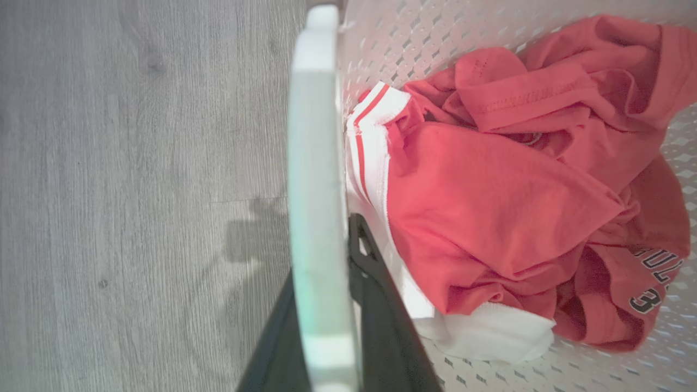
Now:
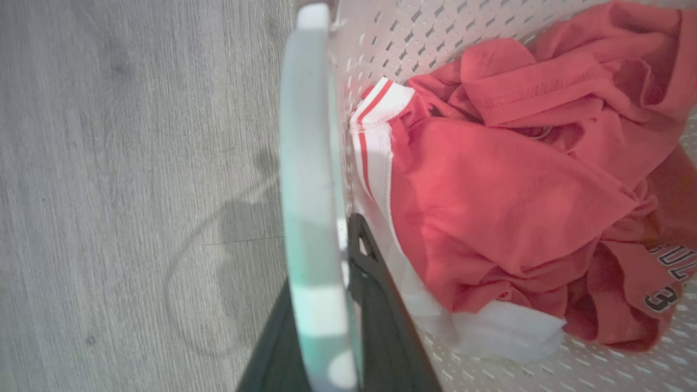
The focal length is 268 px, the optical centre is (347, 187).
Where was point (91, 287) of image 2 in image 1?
[110, 236]
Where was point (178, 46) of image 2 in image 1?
[202, 54]
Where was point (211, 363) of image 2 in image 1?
[208, 302]
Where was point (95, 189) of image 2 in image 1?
[124, 157]
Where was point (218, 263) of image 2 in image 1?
[221, 217]
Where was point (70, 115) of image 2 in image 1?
[110, 99]
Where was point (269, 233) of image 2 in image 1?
[263, 195]
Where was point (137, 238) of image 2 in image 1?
[156, 196]
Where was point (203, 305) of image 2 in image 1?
[205, 252]
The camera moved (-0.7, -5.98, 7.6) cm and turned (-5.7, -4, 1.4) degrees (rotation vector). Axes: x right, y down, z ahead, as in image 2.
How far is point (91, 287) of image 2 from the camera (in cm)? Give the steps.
In image 1: (110, 236)
Lens distortion: too large to triangulate
Depth by eye ≈ 23.2 cm
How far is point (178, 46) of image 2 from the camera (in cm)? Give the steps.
In image 1: (202, 54)
Lens distortion: small
Corrected for the turn = (202, 54) rotated by (5.7, 4, -1.4) degrees = (215, 28)
Parallax in x = 215 - 178 = 37 px
Pixels from centre = 215 - 347 = -132 px
Depth = (focal length × move right - pixels from centre × move ahead) / parallax = (268 × (-0.7) - (-132) × 7.6) / 37 = (-187.6 - (-1003.2)) / 37 = 815.6 / 37 = 22.0 cm
